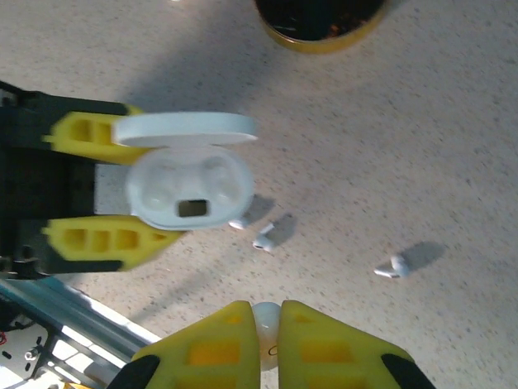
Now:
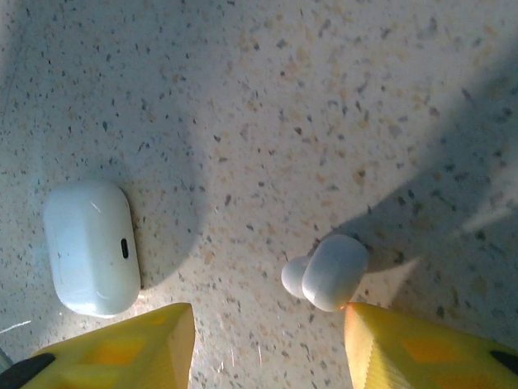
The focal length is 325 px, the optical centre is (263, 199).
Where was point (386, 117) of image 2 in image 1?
[252, 162]
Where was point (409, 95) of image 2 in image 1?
[257, 157]
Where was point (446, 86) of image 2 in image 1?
[264, 156]
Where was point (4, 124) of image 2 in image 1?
hidden
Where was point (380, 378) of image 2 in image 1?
on the gripper
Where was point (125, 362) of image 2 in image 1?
on the gripper
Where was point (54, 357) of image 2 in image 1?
on the gripper
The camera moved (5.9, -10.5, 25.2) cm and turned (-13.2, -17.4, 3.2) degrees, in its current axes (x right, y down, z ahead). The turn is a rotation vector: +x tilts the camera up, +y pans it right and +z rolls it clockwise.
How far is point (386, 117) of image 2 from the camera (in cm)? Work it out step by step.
Same point in image 1: (252, 162)
Lens distortion: small
Without the rotation = (252, 162) rotated by (13.2, 17.4, -3.2) degrees = (351, 77)
Parallax in y = 77 - 117 = -40 px
Pixels from centre = 77 - 199 = -122 px
Depth = (focal length * move down - pixels from centre * move ahead) / parallax = (325 * (-10.5) - (-122) * 25.2) / (-40) = (-3412.5 - (-3074.4)) / (-40) = -338.1 / (-40) = 8.5 cm
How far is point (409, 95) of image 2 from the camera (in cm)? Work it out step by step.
Same point in image 1: (257, 157)
Lens distortion: small
Without the rotation = (257, 157) rotated by (13.2, 17.4, -3.2) degrees = (357, 70)
Parallax in x = 357 - 409 = -52 px
Pixels from centre = 357 - 263 = 94 px
Depth = (focal length * move right - pixels from centre * move ahead) / parallax = (325 * 5.9 - 94 * 25.2) / (-52) = (1917.5 - 2368.8) / (-52) = -451.3 / (-52) = 8.7 cm
